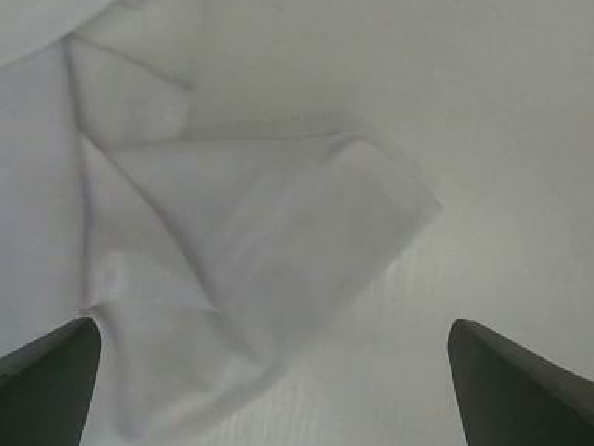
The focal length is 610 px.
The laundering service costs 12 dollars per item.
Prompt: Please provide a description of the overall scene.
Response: A white or pale grey fabric with several folds and creases lies on a light, plain surface, mostly toward the left side of the view. Two dark gripper fingers are visible at the lower left and lower right edges. The image is dim and somewhat blurry.

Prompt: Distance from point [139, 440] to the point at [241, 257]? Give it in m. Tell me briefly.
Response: It comes to 0.12 m.

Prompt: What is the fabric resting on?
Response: A pale, plain surface.

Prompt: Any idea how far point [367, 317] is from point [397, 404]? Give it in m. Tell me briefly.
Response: ~0.05 m

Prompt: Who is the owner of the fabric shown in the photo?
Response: The photo cannot show that.

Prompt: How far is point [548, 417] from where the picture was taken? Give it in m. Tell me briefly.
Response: Looks like 0.10 m.

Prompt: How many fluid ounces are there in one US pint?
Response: There are 16 US fluid ounces in one US pint.

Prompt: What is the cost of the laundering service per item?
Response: 12 dollars.

